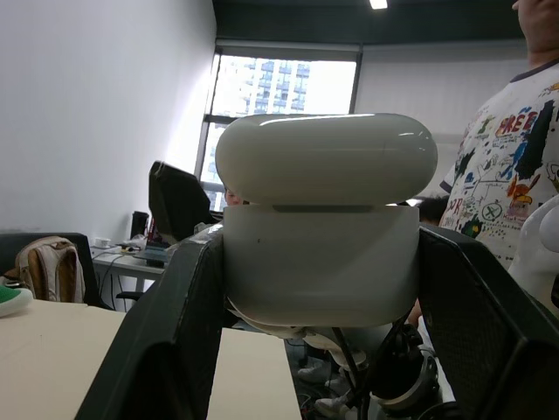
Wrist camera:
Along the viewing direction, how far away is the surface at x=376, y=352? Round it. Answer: 28cm
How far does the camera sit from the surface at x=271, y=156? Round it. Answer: 8cm
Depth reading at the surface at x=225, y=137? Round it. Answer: 8cm
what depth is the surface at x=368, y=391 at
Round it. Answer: 28cm
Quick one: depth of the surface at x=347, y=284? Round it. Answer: 9cm
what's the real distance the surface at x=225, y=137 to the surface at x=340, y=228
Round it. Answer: 4cm
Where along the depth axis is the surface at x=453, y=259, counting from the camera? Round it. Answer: 8cm
